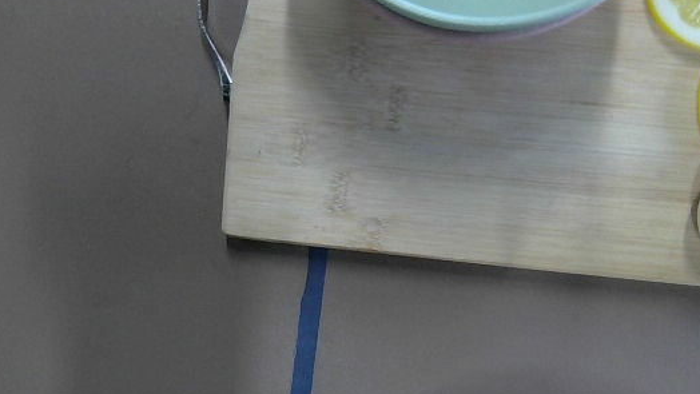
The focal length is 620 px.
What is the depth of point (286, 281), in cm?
29.3
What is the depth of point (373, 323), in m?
0.294
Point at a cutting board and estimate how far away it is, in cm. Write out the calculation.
Location: (548, 151)
Edge pixels: (234, 85), (698, 135)
Apparent span = √((698 - 234)² + (135 - 85)²) = 467 px
Real span ≈ 20.1 cm
Depth = focal length × real span / apparent span = 620 × 20.1 / 467 = 26.7 cm
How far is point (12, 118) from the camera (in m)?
0.289
